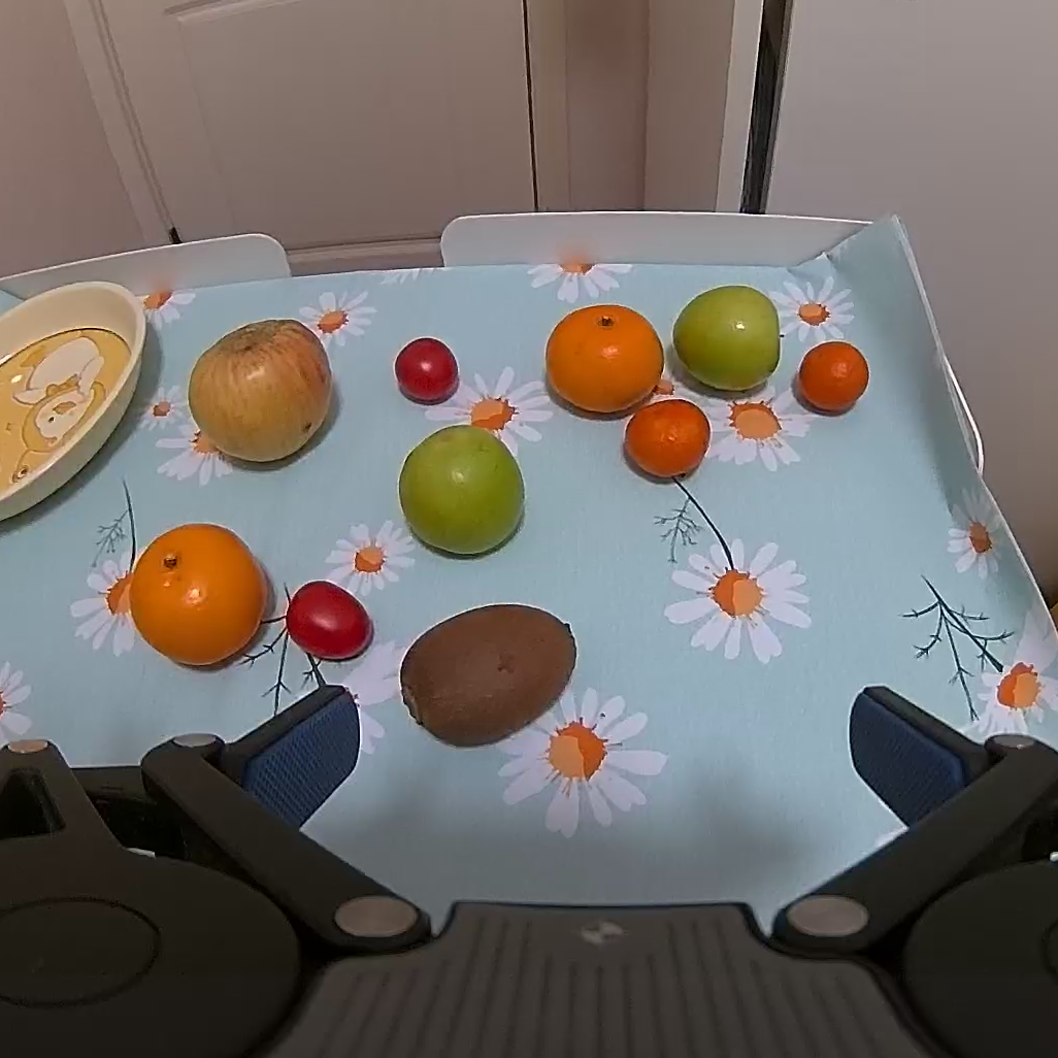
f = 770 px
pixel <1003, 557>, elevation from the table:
17 millimeters.
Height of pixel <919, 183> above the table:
30 millimeters.
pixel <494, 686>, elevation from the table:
35 millimeters.
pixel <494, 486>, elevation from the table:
37 millimeters.
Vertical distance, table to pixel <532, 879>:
0 millimeters.
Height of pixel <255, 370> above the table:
59 millimeters.
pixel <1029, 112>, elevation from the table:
104 millimeters.
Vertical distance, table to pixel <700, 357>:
25 millimeters.
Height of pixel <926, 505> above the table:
0 millimeters.
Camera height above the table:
288 millimeters.
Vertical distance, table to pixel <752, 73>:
102 millimeters.
